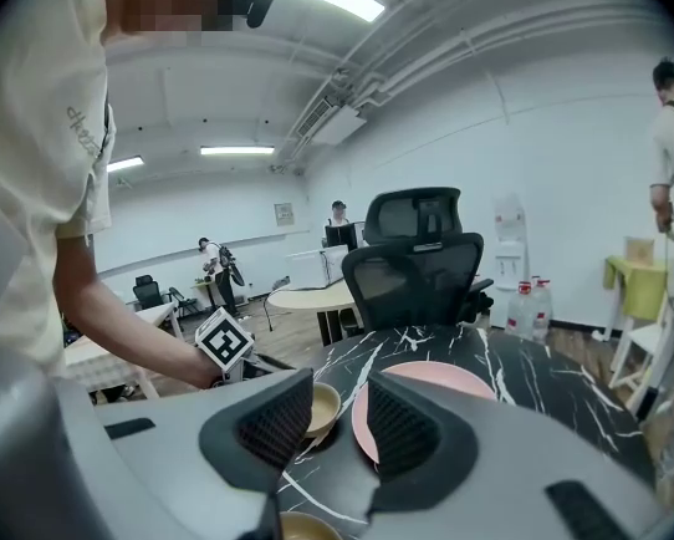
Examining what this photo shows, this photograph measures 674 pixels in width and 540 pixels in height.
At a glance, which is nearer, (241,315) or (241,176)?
(241,315)

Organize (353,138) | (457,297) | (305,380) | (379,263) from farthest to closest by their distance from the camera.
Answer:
(353,138) → (457,297) → (379,263) → (305,380)

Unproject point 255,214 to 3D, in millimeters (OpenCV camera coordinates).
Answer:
(-1913, -1323, 4170)

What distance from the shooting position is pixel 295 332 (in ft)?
7.496

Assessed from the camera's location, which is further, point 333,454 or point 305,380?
point 333,454

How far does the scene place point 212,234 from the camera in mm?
3703

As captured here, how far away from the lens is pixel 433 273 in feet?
1.977

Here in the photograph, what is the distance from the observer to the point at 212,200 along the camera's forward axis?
11.923 feet

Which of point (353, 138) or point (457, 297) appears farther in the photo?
point (353, 138)

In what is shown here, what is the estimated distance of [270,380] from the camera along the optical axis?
0.079 m

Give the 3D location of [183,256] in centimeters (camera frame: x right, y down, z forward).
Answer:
(-332.1, -32.8, 341.3)

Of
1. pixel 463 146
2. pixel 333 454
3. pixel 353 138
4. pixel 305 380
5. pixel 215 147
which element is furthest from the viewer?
pixel 353 138

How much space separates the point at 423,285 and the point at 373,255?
0.222m

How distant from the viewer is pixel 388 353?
474 millimetres

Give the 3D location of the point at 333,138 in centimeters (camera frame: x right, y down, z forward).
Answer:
(-5.2, -228.5, 293.2)

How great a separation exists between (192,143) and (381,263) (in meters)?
4.177

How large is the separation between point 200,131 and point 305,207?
292.1cm

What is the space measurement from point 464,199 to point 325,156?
121.60 inches

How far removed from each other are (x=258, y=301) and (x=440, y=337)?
417.8 centimetres

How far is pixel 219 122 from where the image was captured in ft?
7.900

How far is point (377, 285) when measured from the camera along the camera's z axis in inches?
24.34

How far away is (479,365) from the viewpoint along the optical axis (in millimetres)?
343

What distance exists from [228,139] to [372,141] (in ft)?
8.833
